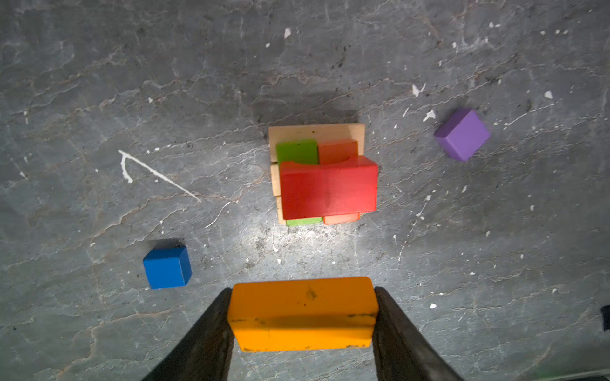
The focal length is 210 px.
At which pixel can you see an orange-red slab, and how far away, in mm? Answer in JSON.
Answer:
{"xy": [337, 151], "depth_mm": 154}

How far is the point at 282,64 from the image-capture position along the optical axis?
0.162m

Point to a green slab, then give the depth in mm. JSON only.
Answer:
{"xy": [297, 151], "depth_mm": 152}

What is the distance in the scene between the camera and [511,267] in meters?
0.244

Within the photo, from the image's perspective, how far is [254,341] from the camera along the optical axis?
8.8cm

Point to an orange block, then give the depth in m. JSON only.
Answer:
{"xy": [302, 313], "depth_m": 0.081}

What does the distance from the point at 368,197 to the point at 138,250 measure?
0.205 meters

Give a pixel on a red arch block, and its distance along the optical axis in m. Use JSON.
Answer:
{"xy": [328, 188], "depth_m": 0.129}

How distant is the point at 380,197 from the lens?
0.662 feet

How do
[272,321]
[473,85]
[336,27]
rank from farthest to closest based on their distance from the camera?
[473,85] > [336,27] > [272,321]

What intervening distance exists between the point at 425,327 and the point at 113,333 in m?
0.341

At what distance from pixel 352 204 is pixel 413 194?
0.102 metres

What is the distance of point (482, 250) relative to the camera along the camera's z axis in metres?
0.232

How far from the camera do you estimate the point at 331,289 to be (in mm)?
85

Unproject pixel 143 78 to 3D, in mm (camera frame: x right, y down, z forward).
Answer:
(-118, -69, 156)

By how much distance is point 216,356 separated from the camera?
7.8cm

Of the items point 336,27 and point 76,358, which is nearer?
point 336,27

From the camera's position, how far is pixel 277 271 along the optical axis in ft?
0.700

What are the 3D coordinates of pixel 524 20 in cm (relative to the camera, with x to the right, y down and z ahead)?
(17.7, -11.9, 17.1)

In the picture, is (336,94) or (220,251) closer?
(336,94)

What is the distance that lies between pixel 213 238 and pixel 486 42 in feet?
0.915
